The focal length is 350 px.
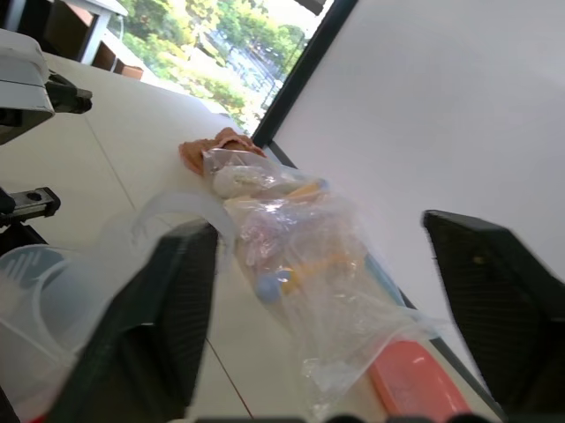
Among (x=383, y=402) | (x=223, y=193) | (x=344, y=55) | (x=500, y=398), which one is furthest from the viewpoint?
(x=344, y=55)

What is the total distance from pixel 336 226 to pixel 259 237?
0.15m

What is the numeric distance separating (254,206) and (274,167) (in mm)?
97

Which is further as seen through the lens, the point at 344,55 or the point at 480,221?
the point at 344,55

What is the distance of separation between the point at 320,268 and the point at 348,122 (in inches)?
16.58

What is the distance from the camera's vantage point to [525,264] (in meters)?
0.07

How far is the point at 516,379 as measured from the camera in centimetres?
6.7

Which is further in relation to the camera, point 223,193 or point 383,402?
point 223,193

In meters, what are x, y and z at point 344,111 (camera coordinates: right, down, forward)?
(0.150, -0.223, 0.783)

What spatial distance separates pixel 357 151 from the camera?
756 mm

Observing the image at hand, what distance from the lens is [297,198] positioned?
541 mm

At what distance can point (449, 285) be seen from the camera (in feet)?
0.29

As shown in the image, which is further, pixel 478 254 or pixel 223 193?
pixel 223 193

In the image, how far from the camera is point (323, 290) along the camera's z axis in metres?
0.44

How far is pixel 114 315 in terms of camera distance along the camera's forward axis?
63 millimetres

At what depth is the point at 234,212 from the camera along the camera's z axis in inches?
18.41

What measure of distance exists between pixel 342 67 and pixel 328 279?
0.54 m

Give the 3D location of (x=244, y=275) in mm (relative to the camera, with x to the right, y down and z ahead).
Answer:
(-41, 81, 437)

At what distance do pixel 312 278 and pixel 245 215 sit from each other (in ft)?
0.40

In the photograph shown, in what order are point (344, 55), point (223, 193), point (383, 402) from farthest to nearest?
point (344, 55) > point (223, 193) > point (383, 402)

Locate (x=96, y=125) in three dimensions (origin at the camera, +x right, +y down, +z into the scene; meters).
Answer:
(-0.286, -0.135, 0.547)

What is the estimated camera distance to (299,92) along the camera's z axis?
858 mm

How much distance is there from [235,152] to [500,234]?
47.1cm
